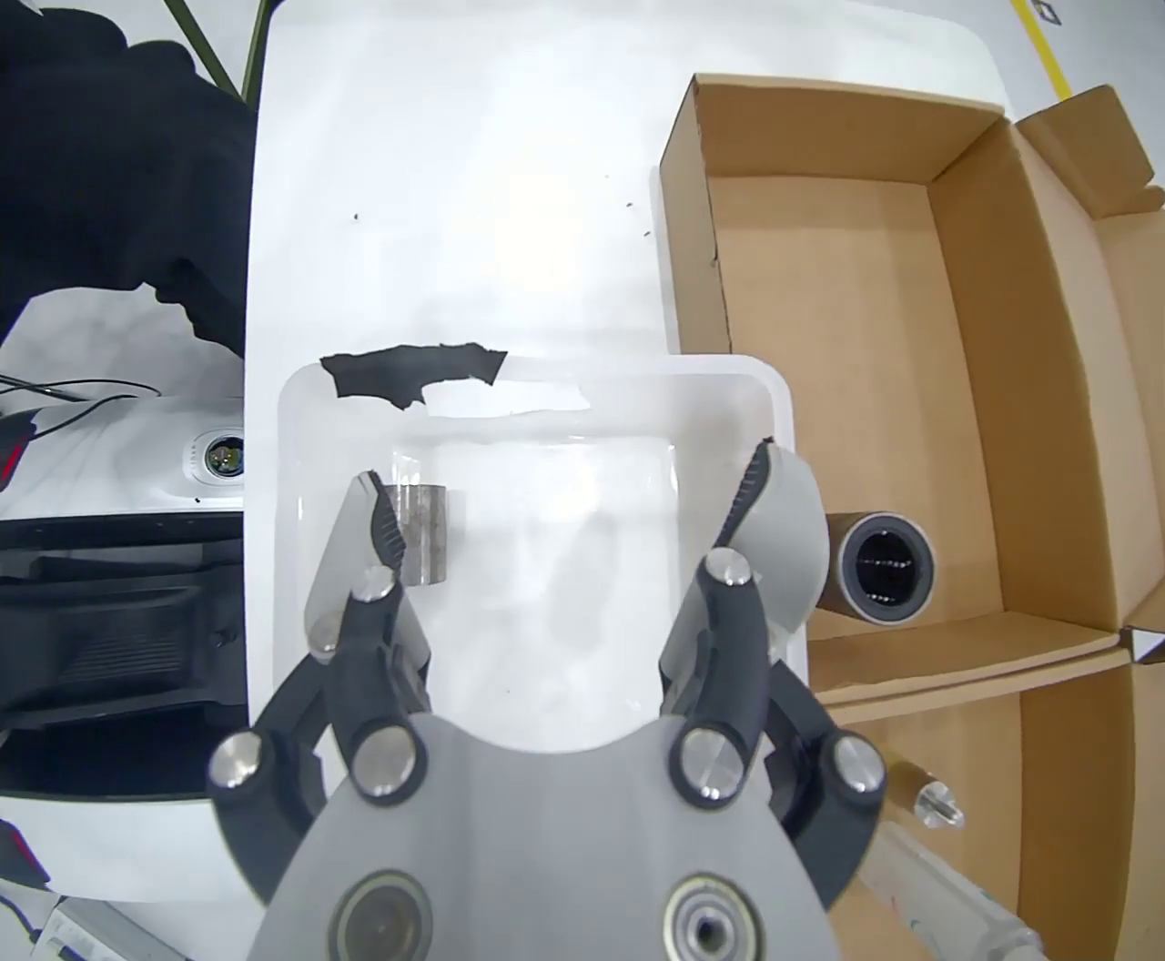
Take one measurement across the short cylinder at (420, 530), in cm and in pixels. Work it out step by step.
True span ≈ 5.1 cm
Edge pixels: (415, 484), (426, 586)
Span in the image = sqrt((426 - 415)^2 + (586 - 484)^2) = 103 px
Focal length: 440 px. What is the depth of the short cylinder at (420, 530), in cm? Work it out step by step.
Depth = focal length * true span / span in the image = 440 * 5.1 / 103 = 21.8 cm
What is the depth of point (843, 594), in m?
0.19
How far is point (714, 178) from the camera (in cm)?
28.5
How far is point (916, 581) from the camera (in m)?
0.19
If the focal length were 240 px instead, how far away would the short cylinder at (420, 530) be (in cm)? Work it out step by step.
Depth = focal length * true span / span in the image = 240 * 5.1 / 103 = 11.9 cm
